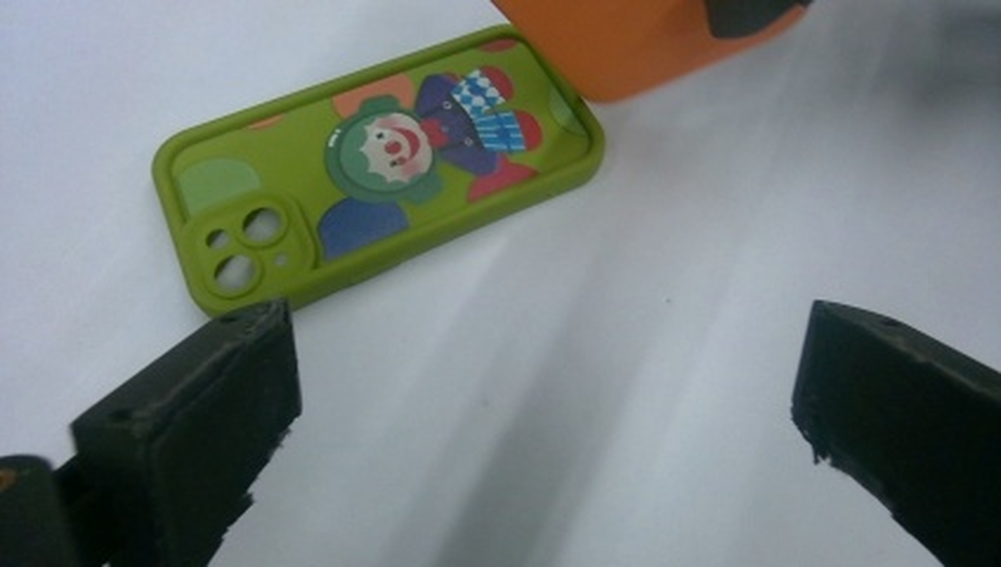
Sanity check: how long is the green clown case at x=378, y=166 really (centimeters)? Roughly 14.9cm
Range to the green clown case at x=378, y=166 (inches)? Roughly 7.0in
